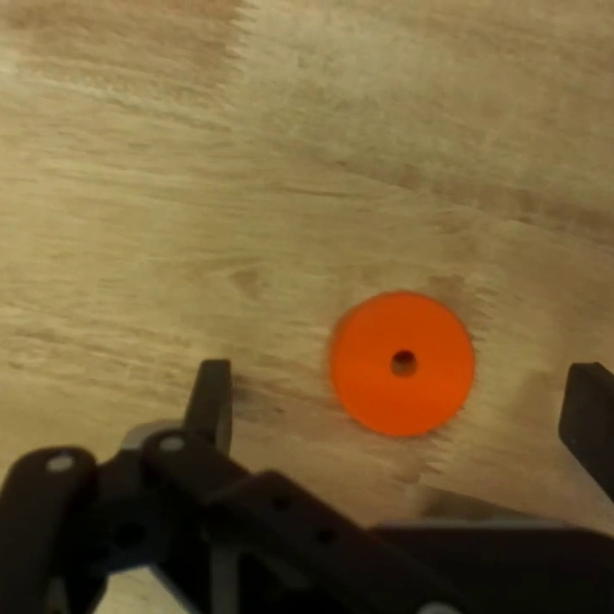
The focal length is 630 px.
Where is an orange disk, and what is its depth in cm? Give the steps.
Position in the image: (402, 348)
Opposite edges: (330, 363), (473, 363)
Size in the image = 473 − 330 = 143 px
Physical size ≈ 3.7 cm
Depth = focal length × physical size ÷ size in the image = 630 × 3.7 ÷ 143 = 16.3 cm
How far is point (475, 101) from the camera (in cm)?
16.2
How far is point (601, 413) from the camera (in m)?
0.141
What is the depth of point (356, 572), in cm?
7.6
